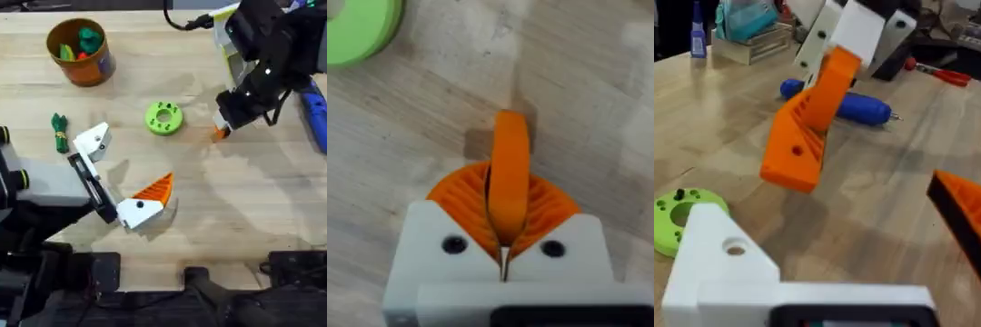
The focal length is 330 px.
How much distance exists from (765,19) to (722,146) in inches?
17.70

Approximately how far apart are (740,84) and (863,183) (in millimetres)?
344

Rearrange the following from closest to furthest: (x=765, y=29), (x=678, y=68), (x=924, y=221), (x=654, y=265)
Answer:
(x=654, y=265)
(x=924, y=221)
(x=678, y=68)
(x=765, y=29)

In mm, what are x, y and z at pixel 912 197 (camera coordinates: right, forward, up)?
(128, 471, -47)

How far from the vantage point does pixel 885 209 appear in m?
0.441

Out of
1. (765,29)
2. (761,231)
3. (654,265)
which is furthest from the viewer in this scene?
(765,29)

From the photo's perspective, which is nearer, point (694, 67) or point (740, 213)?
point (740, 213)

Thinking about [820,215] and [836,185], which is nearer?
[820,215]

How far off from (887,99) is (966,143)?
0.185 m

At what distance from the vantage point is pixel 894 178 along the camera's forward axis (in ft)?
1.636

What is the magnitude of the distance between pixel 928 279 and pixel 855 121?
32.7 centimetres

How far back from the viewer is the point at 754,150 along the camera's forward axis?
19.29 inches

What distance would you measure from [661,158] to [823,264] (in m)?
0.262

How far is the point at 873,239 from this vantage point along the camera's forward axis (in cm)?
39.4

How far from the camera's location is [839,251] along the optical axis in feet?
1.212

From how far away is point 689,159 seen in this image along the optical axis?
44.6cm

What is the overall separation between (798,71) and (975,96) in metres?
0.413

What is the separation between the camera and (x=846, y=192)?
45.1 cm

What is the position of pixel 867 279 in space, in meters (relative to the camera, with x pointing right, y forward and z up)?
(0.051, 0.348, -0.119)

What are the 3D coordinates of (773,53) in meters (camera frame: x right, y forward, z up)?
(-0.112, 0.830, 0.278)

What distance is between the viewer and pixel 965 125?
0.685 meters

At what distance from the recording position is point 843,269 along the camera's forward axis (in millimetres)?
352

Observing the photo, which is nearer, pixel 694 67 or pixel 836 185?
pixel 836 185
